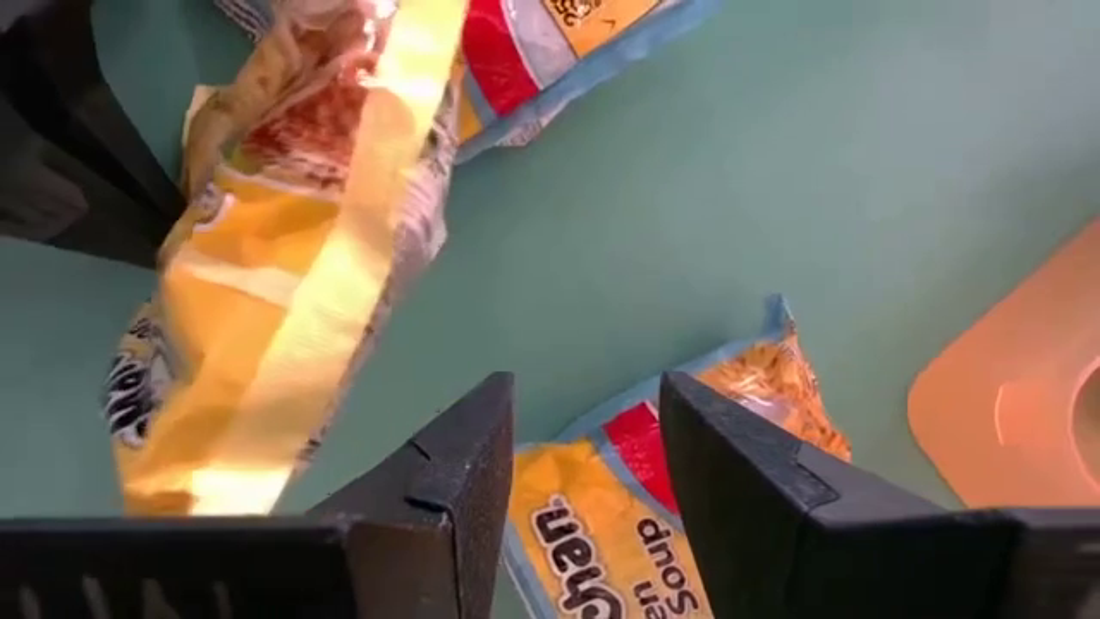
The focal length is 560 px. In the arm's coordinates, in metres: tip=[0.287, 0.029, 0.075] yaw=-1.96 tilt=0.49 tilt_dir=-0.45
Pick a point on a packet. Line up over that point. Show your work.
Packet: pixel (597, 551)
Where the gripper would land: (572, 395)
Offset right in the picture ~ 0.004 m
Offset up in the picture ~ -0.042 m
Picture right, in the arm's axes = (cos(yaw), sin(yaw)) = (cos(-1.96), sin(-1.96)) = (-0.379, -0.925)
Picture up, in the arm's axes = (-sin(yaw), cos(yaw)) = (0.925, -0.379)
Move = offset right * picture right + offset up * picture up = 0.004 * (-0.379, -0.925) + (-0.042) * (0.925, -0.379) = (-0.040, 0.012) m
New position = tip + move = (0.287, 0.029) + (-0.040, 0.012) = (0.247, 0.041) m
Length of the move = sqrt((-0.040)**2 + 0.012**2) = 0.042 m
Lined up before moving (within 0.02 m)? 0.042 >= 0.02, so no
